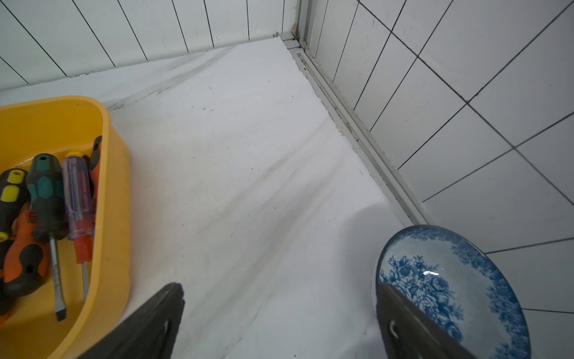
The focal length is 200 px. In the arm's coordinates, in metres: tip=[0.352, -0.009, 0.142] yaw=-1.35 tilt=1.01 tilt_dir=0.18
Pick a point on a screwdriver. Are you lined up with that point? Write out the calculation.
Screwdriver: pixel (44, 183)
Going straight down, the gripper lands at: (274, 302)
Offset right in the image ≈ -0.244 m
Offset up in the image ≈ 0.098 m
Image right, in the arm's axes = (cos(yaw), sin(yaw)) = (cos(-1.35), sin(-1.35)) = (0.219, -0.976)
Image up, in the arm's axes = (-sin(yaw), cos(yaw)) = (0.976, 0.219)
Move = offset right · image right + offset up · image up = -0.244 · (0.219, -0.976) + 0.098 · (0.976, 0.219) = (0.042, 0.260) m
Goal = tip + move = (0.352, -0.009) + (0.042, 0.260) = (0.394, 0.251) m
Distance to move = √(0.042² + 0.260²) = 0.263 m
Lined up (within 0.02 m)? 0.263 ≥ 0.02, so no
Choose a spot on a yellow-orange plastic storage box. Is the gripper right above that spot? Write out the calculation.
Yellow-orange plastic storage box: pixel (56, 126)
Going straight down, the gripper lands at: (274, 302)
Offset right in the image ≈ -0.262 m
Offset up in the image ≈ 0.164 m
Image right, in the arm's axes = (cos(yaw), sin(yaw)) = (cos(-1.35), sin(-1.35)) = (0.219, -0.976)
Image up, in the arm's axes = (-sin(yaw), cos(yaw)) = (0.976, 0.219)
Move = offset right · image right + offset up · image up = -0.262 · (0.219, -0.976) + 0.164 · (0.976, 0.219) = (0.103, 0.292) m
Goal = tip + move = (0.352, -0.009) + (0.103, 0.292) = (0.455, 0.283) m
Distance to move = √(0.103² + 0.292²) = 0.310 m
Lined up (within 0.02 m)? 0.310 ≥ 0.02, so no
